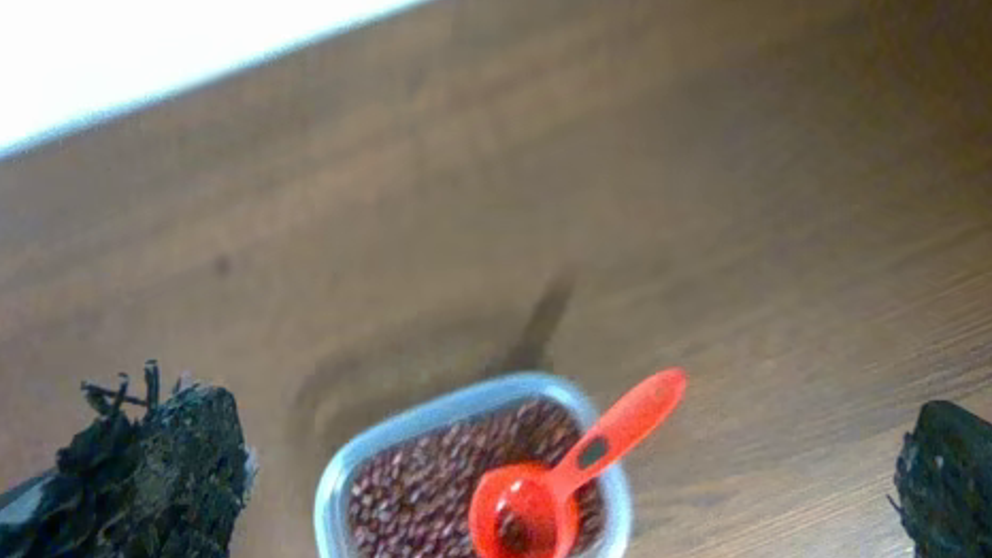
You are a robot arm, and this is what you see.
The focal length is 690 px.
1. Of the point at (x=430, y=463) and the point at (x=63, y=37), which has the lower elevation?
The point at (x=430, y=463)
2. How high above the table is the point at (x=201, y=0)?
Approx. 70 mm
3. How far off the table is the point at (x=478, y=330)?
Approx. 0 mm
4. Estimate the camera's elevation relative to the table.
Approx. 462 mm
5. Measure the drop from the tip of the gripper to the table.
Approx. 361 mm
